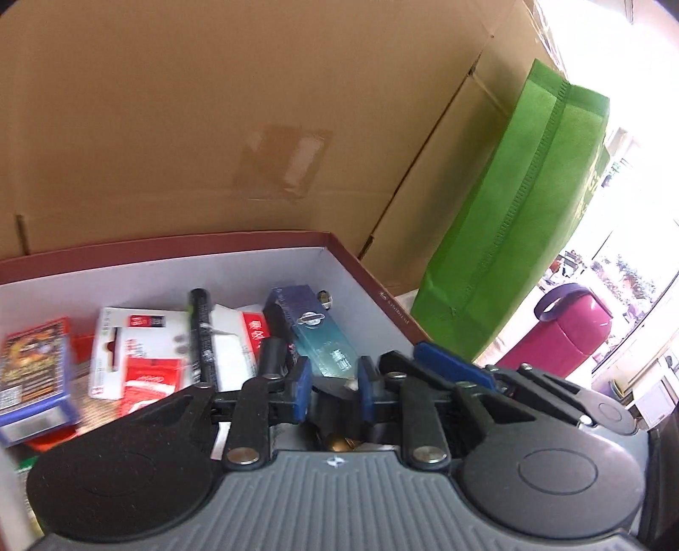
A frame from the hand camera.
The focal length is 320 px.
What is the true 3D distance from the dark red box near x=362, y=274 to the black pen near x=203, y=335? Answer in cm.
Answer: 13.6 cm
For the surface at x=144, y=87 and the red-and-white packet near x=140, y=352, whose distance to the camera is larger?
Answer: The red-and-white packet near x=140, y=352
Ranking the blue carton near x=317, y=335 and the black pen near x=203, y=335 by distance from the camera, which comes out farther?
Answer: The blue carton
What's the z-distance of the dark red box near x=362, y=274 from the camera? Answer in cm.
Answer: 25.8 cm
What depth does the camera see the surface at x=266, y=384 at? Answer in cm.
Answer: 10.0 cm
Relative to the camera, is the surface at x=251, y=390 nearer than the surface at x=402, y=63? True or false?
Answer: True
